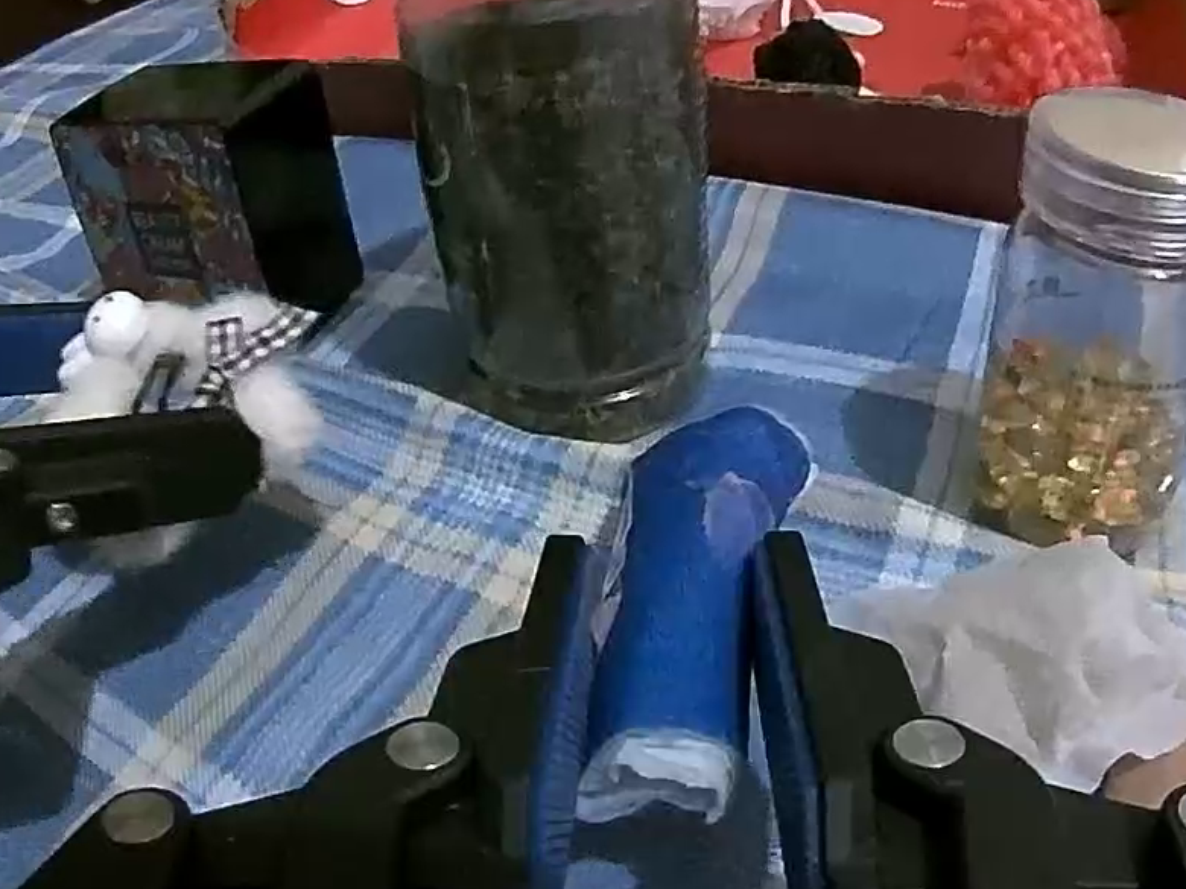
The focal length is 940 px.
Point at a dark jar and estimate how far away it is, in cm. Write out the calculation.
Position in the image: (561, 161)
Opposite edges: (416, 141), (706, 98)
Size in pixels = sqrt((706 - 416)**2 + (141 - 98)**2) = 293 px
Physical size ~ 5.4 cm
Distance = focal length * physical size / size in pixels = 940 * 5.4 / 293 = 17.3 cm
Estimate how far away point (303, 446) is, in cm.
15.1
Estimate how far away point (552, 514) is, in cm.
18.0
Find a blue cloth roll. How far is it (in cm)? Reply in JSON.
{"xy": [698, 572], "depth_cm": 11.1}
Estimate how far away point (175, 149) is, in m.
0.197
